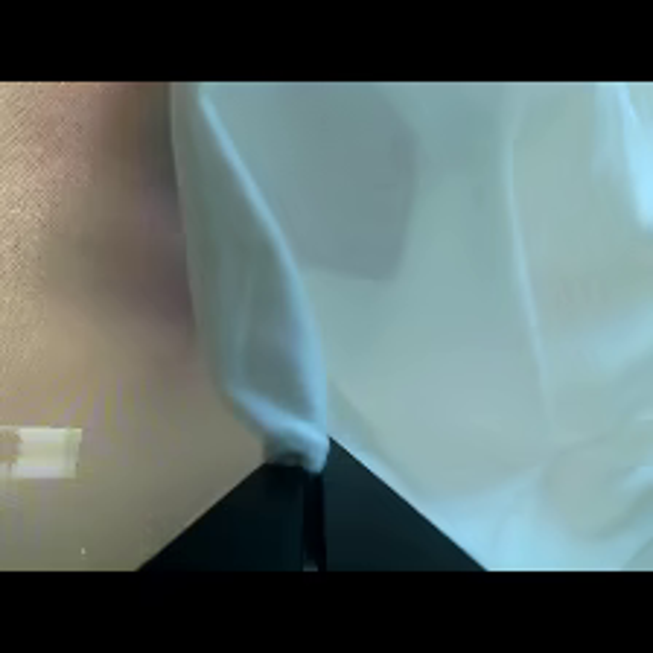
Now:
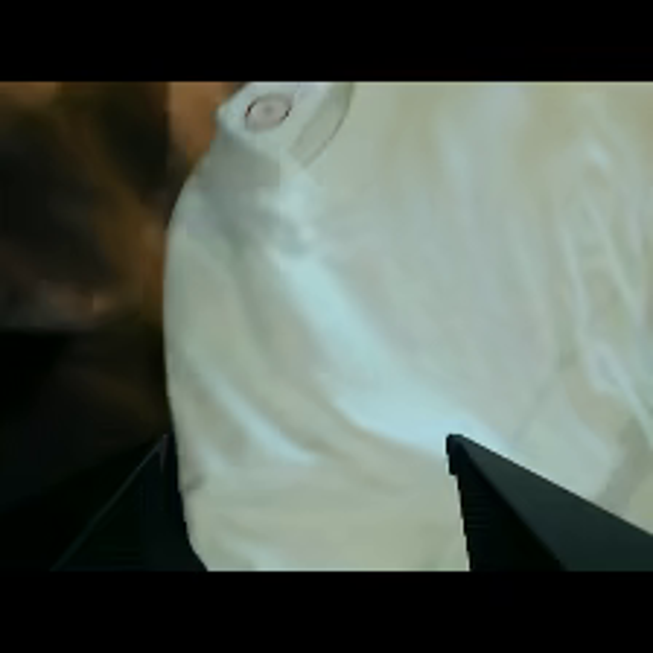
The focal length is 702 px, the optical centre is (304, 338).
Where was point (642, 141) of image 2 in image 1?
out of view
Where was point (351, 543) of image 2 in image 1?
out of view
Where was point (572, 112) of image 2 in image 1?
out of view
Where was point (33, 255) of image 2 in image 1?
out of view
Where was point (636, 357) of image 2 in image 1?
out of view
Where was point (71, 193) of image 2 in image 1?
out of view
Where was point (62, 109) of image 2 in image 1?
out of view
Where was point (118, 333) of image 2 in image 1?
out of view
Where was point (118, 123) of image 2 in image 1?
out of view
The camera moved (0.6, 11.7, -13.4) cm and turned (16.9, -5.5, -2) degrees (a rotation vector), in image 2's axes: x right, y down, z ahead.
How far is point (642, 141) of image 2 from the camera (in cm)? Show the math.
In image 1: out of view, so can't triangulate
Depth by eye ≈ 46.3 cm
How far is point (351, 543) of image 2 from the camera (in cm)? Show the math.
In image 1: out of view, so can't triangulate
Depth by eye ≈ 35.3 cm
